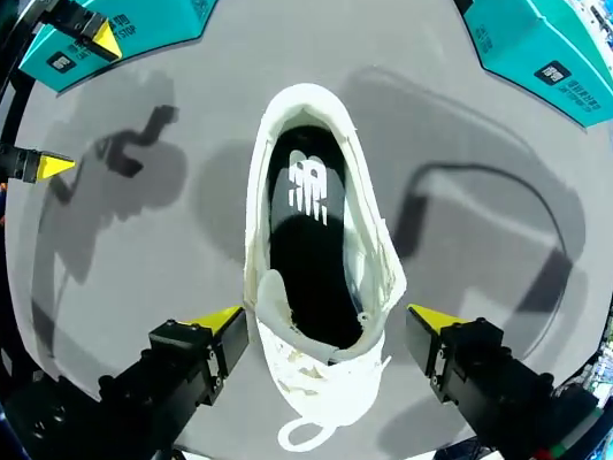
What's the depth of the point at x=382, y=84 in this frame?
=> Its depth is about 22.8 cm.
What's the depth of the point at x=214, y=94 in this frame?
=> Its depth is about 22.9 cm.
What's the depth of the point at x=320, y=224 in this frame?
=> Its depth is about 18.9 cm.
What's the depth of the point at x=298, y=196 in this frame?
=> Its depth is about 18.9 cm.
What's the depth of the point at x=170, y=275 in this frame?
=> Its depth is about 23.3 cm.
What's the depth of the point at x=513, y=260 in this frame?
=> Its depth is about 23.1 cm.
